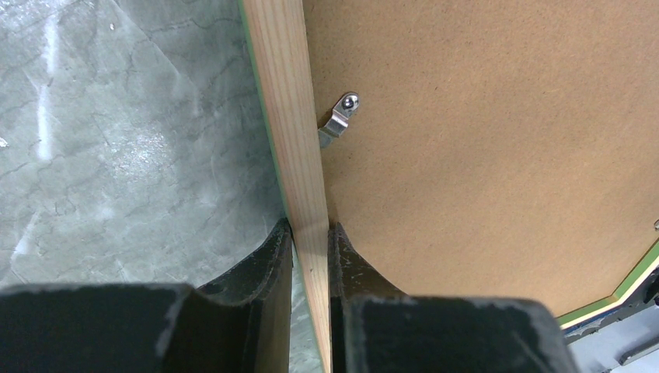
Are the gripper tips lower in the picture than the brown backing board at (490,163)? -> Yes.
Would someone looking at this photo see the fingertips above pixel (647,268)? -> Yes.
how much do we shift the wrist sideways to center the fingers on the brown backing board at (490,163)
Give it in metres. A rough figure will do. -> About 0.08 metres right.
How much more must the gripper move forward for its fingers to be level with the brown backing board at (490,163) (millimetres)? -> I'd say 29 millimetres.
